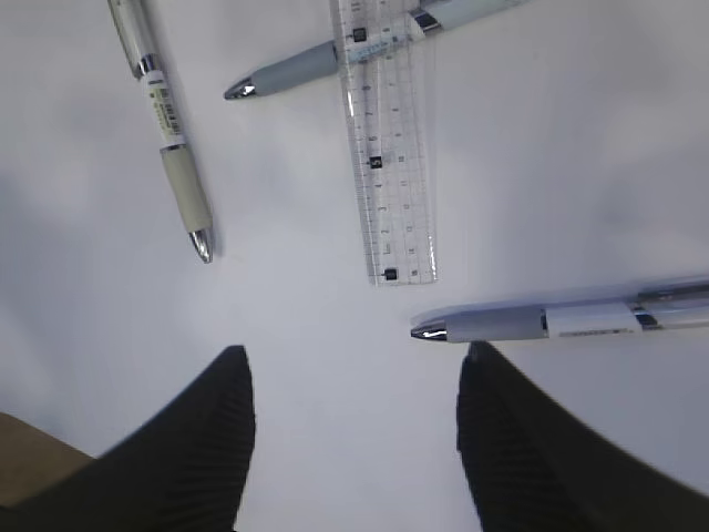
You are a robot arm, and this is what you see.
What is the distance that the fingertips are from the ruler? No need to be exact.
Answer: 5 inches
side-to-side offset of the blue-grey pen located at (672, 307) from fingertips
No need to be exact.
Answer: 5 inches right
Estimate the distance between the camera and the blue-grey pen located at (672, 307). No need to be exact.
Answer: 8 inches
